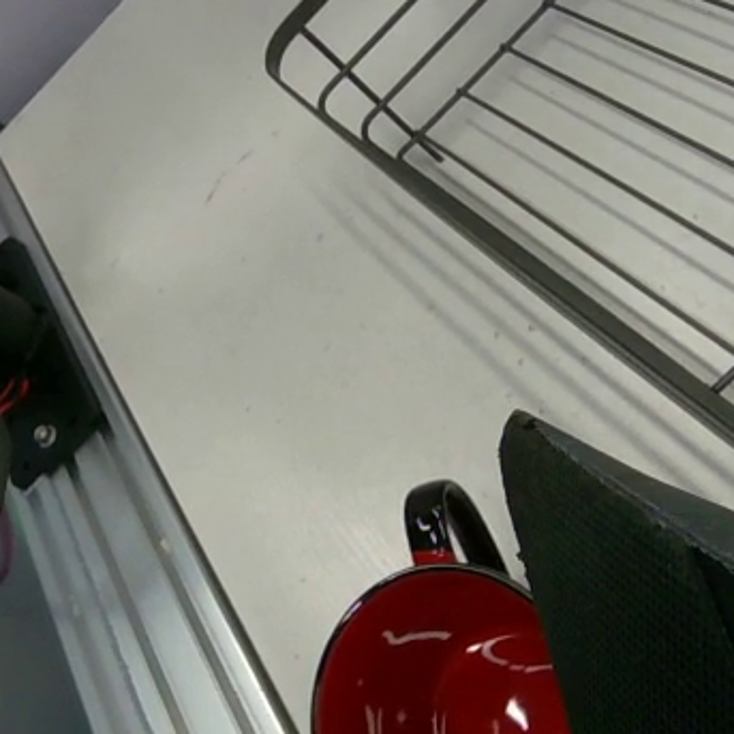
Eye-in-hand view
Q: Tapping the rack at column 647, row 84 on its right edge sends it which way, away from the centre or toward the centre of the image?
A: toward the centre
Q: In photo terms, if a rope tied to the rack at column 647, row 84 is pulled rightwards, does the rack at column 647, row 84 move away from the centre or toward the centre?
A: away from the centre
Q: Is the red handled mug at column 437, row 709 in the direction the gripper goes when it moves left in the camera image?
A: no
